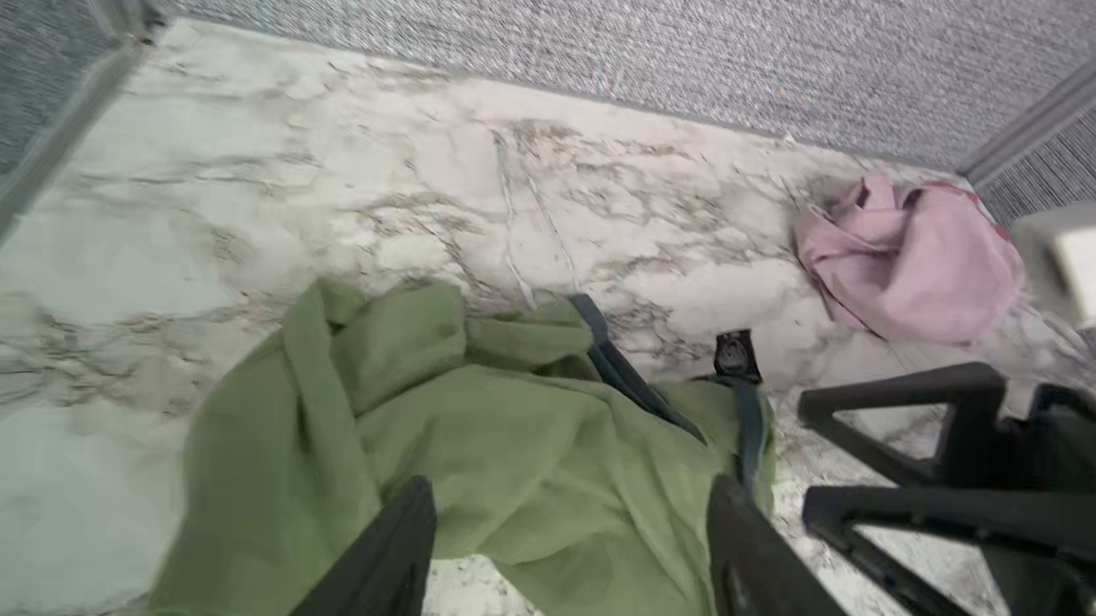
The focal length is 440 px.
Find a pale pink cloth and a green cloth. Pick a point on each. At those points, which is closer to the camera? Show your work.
Pale pink cloth: at (914, 266), depth ≈ 44.0 cm
Green cloth: at (387, 390), depth ≈ 27.3 cm
Depths: 27.3 < 44.0
Answer: green cloth
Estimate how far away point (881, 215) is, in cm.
47.6
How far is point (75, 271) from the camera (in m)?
0.304
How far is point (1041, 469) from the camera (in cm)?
16.2
